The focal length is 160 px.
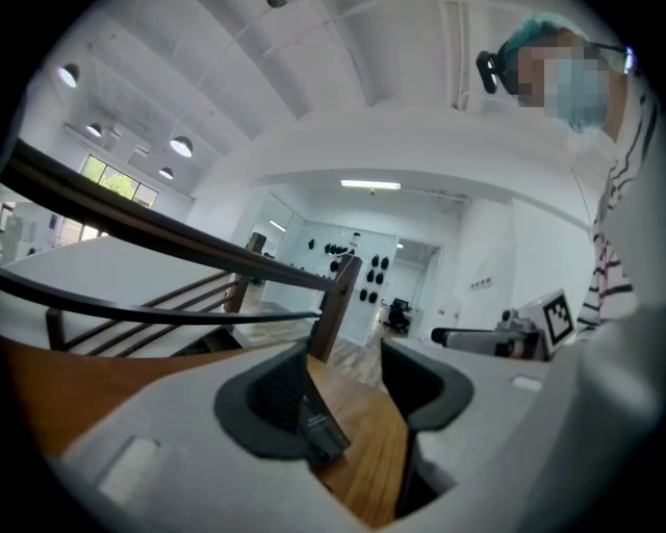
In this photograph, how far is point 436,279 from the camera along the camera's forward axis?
2771 mm

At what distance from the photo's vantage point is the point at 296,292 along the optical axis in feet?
11.92

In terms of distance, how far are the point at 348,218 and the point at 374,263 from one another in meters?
1.29

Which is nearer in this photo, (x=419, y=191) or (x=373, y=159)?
(x=373, y=159)

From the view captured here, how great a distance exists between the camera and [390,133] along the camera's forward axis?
4.778 feet

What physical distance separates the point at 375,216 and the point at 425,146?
222.0 centimetres

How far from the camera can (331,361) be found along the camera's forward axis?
1.95m

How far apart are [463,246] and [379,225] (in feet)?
5.79

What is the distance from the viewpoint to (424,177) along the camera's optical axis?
1265mm

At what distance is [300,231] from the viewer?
4161mm

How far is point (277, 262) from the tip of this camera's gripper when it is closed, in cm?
52.7

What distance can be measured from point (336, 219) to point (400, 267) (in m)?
3.77

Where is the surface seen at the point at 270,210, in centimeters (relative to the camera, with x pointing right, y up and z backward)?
(-182.2, 139.2, -373.7)

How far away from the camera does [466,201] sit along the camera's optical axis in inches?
99.55

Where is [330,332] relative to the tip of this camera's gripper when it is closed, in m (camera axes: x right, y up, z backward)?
(-0.092, -0.511, -1.125)

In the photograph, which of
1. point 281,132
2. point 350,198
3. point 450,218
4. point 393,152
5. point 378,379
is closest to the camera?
point 393,152

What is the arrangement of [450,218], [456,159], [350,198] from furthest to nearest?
[350,198] → [450,218] → [456,159]

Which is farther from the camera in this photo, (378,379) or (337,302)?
(378,379)

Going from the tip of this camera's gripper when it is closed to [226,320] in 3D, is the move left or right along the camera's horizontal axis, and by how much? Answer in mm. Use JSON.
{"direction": "left", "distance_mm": 379}

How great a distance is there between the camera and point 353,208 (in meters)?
3.70

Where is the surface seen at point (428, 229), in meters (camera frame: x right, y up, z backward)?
(1.850, 0.741, -3.027)

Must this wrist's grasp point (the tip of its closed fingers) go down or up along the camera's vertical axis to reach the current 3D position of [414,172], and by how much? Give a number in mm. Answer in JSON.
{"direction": "up", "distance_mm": 910}

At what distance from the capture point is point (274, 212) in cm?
383.2

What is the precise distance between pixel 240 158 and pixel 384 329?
6.68 metres

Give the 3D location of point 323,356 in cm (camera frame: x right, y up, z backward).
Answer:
(-14.7, -77.4, -120.2)

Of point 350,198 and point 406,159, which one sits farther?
point 350,198

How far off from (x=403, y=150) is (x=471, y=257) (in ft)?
5.61
